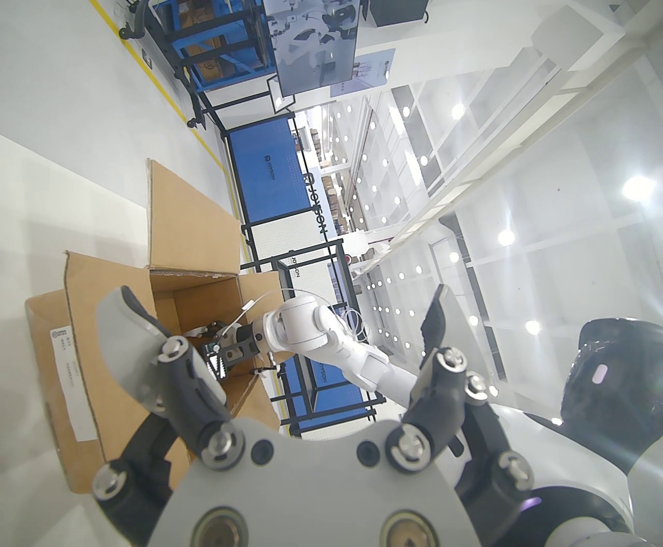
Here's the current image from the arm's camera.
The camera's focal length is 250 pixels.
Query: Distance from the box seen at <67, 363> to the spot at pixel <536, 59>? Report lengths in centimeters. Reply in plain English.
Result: The spot at pixel <536, 59> and the box seen at <67, 363> sit about 539 centimetres from each other.
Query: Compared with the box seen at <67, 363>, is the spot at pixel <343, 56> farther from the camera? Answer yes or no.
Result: Yes
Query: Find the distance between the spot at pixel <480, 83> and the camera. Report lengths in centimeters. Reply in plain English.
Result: From the viewpoint of this photo, the spot at pixel <480, 83> is 372 centimetres away.
